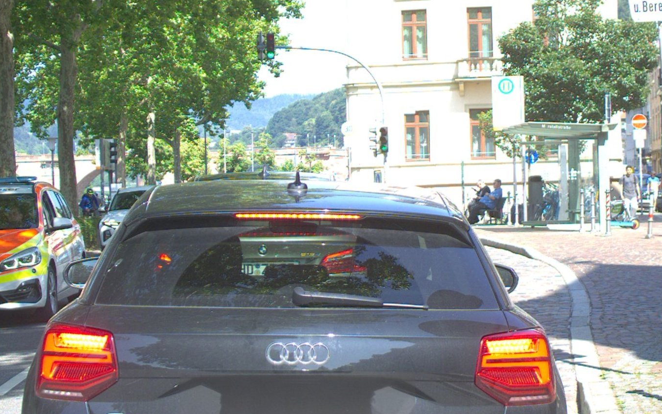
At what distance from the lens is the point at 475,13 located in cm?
6867

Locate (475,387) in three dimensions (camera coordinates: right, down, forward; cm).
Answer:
(42, 52, 485)

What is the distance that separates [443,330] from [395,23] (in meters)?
64.6

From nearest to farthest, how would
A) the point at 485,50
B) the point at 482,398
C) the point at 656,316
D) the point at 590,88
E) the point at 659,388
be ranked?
the point at 482,398
the point at 659,388
the point at 656,316
the point at 590,88
the point at 485,50

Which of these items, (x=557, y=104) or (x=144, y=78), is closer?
(x=557, y=104)

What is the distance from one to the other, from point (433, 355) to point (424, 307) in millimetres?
488

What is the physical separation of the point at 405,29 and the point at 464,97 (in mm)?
3717

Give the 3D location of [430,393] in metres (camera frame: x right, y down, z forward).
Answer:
(0.30, 0.56, 5.03)

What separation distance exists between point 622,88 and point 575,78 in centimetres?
135

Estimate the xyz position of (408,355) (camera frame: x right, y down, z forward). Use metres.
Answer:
(0.23, 0.43, 4.89)

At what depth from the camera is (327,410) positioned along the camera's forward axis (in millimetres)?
5006

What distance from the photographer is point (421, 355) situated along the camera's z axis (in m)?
4.88

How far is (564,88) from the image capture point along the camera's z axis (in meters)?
43.1

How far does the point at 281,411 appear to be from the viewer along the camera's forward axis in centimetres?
494

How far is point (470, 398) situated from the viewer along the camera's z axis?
16.1 ft

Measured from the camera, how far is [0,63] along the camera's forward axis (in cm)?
4877

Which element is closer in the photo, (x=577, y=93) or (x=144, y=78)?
(x=577, y=93)

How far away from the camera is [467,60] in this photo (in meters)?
68.7

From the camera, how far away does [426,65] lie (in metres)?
68.9

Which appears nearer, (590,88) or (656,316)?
(656,316)

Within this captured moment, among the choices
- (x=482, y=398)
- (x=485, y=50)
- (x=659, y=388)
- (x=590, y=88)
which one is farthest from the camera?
(x=485, y=50)

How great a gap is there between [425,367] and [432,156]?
64.4 meters

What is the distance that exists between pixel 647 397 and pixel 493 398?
551 centimetres
